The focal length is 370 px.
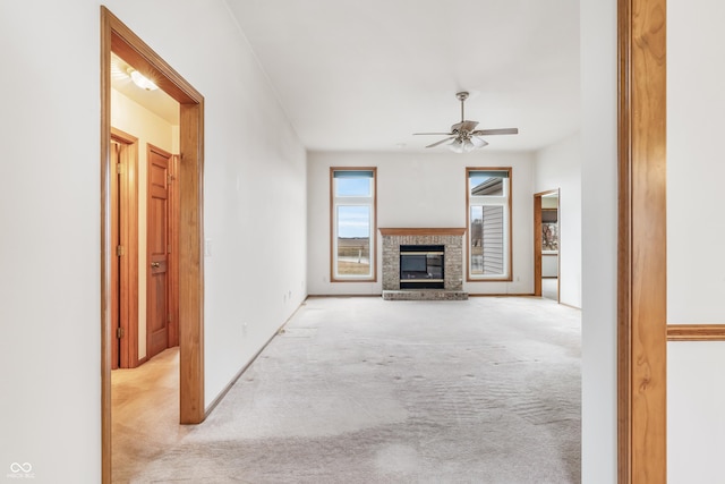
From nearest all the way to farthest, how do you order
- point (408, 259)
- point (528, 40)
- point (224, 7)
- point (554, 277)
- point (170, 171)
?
point (224, 7) → point (528, 40) → point (170, 171) → point (408, 259) → point (554, 277)

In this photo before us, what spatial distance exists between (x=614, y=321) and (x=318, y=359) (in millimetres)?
2652

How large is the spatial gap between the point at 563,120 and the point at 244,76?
4.64 metres

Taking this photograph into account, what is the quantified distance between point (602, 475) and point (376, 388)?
63.7 inches

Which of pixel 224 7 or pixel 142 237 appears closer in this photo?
pixel 224 7

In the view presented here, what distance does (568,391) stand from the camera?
8.98 feet

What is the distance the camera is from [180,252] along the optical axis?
2.23 meters

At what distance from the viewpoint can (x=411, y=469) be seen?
1.81m

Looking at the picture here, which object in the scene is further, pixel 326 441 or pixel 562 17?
pixel 562 17

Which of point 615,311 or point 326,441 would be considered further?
point 326,441

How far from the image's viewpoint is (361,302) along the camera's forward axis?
6844 mm

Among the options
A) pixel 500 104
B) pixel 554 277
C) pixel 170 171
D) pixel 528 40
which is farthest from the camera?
pixel 554 277

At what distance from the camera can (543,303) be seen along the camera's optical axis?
672 cm

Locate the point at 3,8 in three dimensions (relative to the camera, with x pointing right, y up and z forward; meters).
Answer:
(-1.00, 0.65, 1.04)

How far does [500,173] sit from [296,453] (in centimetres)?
704

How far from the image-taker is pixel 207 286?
2.38 meters

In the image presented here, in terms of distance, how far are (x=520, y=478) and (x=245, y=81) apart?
11.2ft

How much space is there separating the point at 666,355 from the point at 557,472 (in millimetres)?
857

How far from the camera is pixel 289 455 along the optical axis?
1.93 m

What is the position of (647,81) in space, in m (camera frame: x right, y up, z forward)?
(0.99, 0.56, 1.29)

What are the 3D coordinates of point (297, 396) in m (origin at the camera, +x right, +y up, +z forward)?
(-0.47, -1.10, 2.67)

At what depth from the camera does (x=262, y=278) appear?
370cm

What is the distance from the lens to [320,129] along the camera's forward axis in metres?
5.99
